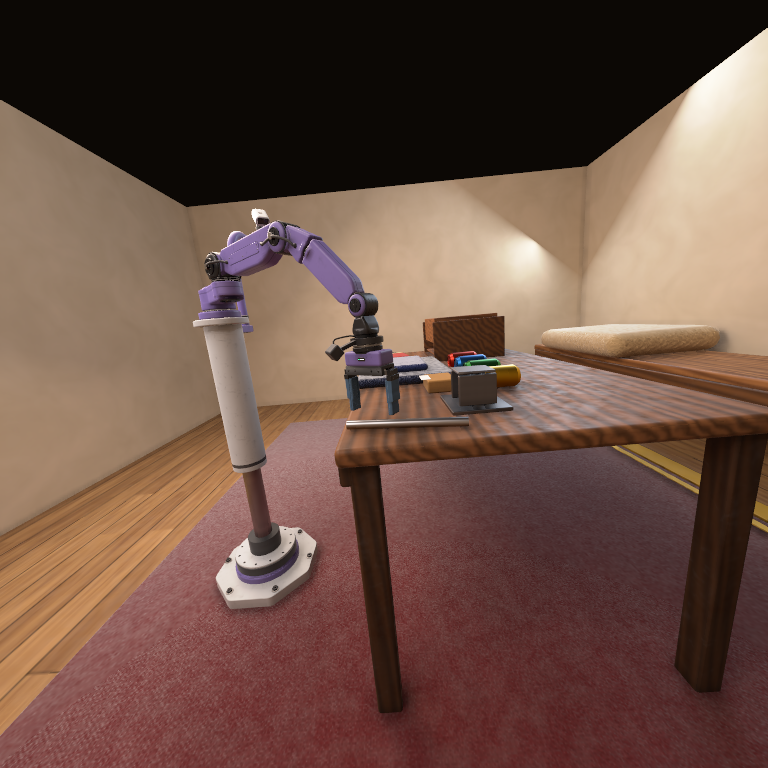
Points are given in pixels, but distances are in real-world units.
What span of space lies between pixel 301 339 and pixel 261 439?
275.9cm

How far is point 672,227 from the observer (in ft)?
7.832

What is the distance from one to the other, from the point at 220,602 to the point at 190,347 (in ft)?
9.549

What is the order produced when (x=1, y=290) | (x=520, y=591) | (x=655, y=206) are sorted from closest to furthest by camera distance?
(x=520, y=591) < (x=1, y=290) < (x=655, y=206)

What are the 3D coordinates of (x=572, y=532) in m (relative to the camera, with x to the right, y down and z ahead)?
(0.775, 0.611, 1.218)

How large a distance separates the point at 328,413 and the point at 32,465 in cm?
210.4

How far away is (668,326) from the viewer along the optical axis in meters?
2.224

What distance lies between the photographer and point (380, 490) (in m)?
0.596

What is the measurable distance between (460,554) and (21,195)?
10.359 ft

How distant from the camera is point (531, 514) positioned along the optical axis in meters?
1.346

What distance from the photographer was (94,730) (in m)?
0.727

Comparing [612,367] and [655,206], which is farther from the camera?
[655,206]

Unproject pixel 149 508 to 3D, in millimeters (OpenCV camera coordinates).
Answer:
(-1350, 717, 1705)

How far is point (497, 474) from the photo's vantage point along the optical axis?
5.585ft

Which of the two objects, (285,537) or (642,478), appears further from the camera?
(642,478)

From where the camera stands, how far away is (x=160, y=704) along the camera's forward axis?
2.516 ft

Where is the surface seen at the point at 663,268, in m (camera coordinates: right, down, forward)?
(2.354, -0.973, 2.493)

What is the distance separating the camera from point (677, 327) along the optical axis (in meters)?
2.109

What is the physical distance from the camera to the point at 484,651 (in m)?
0.819

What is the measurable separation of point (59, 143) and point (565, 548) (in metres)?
3.843

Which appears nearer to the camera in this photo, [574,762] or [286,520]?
[574,762]

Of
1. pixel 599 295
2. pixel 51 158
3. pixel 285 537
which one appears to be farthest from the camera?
pixel 599 295

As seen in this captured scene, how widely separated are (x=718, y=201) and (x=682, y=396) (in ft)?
8.218
